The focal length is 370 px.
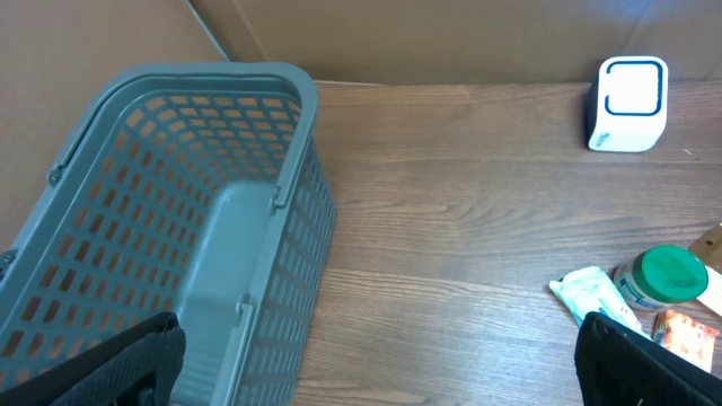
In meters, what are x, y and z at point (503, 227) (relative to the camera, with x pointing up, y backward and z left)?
(-0.036, -0.568, -0.220)

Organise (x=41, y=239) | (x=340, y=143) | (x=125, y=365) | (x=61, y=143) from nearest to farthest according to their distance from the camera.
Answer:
(x=125, y=365), (x=41, y=239), (x=61, y=143), (x=340, y=143)

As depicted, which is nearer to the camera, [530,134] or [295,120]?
[295,120]

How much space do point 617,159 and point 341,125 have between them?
1.556 feet

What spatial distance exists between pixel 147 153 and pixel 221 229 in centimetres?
19.0

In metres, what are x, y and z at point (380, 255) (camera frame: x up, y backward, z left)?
(-0.083, -0.589, -0.029)

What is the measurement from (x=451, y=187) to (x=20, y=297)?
1.876 ft

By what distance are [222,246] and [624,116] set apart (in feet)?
2.204

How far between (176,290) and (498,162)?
57.7 centimetres

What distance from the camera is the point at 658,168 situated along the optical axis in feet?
1.827

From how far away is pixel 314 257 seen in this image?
0.510 metres

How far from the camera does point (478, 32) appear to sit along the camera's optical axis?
610mm

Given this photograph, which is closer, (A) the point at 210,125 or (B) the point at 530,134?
(A) the point at 210,125

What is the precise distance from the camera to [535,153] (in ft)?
1.996

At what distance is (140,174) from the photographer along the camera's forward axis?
1.665 ft

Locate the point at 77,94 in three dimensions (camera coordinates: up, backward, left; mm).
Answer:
(156, -514, 404)

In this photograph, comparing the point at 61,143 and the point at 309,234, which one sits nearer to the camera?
the point at 309,234

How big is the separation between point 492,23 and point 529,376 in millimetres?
532

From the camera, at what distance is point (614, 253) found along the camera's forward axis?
1.706 feet

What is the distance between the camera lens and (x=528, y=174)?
0.596 m

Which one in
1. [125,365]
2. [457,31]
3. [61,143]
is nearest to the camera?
[125,365]

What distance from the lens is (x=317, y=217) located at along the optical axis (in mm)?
489

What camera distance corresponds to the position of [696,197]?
20.79 inches
